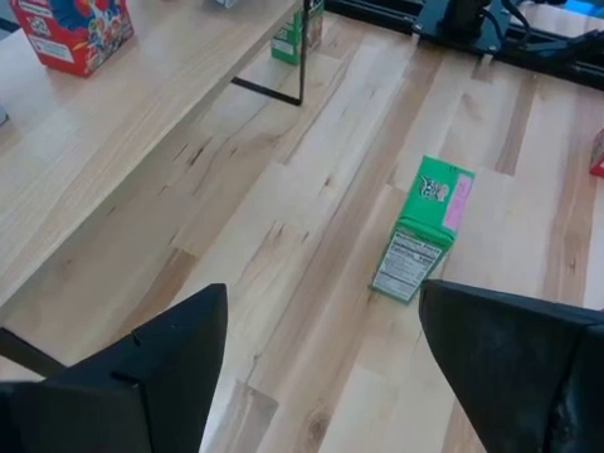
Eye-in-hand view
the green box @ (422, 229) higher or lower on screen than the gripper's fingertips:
higher
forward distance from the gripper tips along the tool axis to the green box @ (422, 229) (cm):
17.6
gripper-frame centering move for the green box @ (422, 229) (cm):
right by 8.6, down by 4.3
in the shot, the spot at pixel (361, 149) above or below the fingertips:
above
